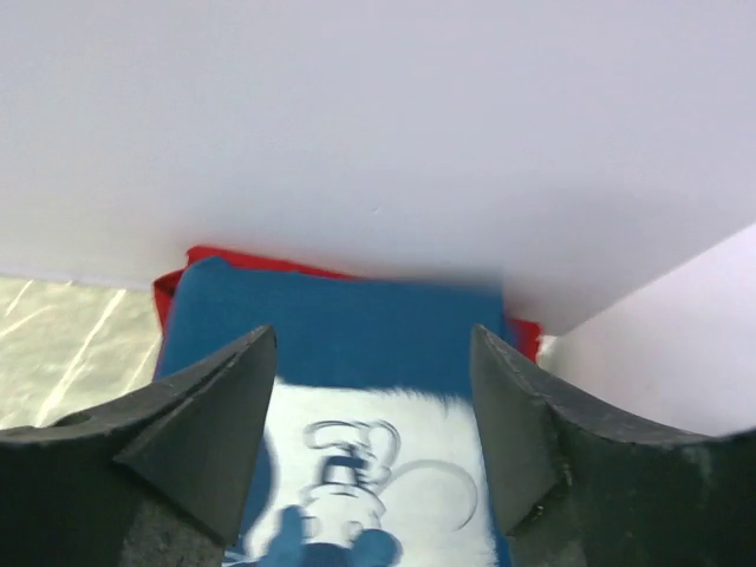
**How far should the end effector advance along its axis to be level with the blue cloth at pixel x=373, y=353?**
About 6.5 cm

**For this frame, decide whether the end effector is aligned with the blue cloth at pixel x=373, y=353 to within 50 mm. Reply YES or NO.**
NO

